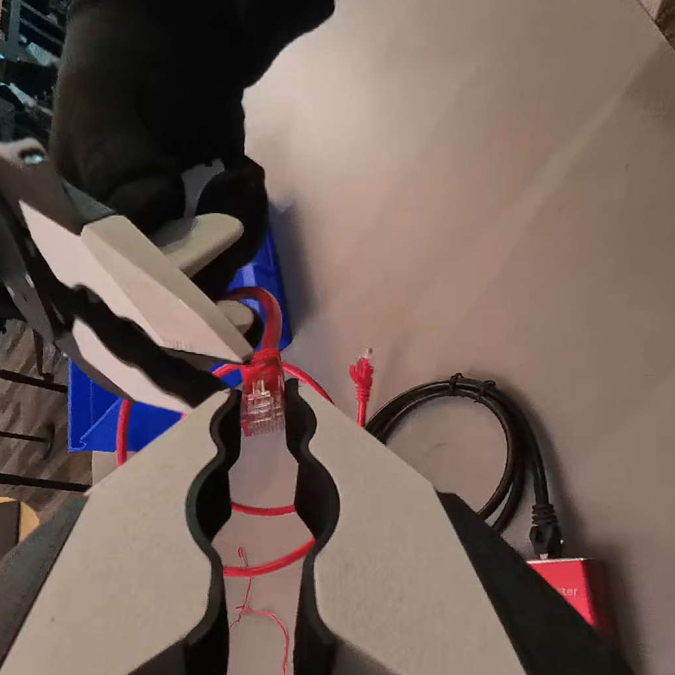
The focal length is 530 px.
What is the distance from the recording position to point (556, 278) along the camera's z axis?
0.338 m

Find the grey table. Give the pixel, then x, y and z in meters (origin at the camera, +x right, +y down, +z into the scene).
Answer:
(523,157), at (0.112, -0.105, 0.382)

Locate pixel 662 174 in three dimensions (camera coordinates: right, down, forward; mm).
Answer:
(162, -76, 320)

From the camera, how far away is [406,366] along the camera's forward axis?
1.288 ft

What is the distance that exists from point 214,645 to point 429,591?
3.2cm

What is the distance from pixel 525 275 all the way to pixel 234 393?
0.268 metres

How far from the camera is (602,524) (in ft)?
0.901

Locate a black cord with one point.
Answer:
(512, 444)

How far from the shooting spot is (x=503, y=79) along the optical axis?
41.4 cm

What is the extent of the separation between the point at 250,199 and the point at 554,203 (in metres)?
0.210

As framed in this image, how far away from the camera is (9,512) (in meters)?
0.419

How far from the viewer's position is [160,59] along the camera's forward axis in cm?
23.3

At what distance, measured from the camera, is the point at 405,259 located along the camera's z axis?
426 millimetres

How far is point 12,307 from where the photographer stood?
8.511 feet

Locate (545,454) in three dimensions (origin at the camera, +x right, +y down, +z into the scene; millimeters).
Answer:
(114, 69, 307)
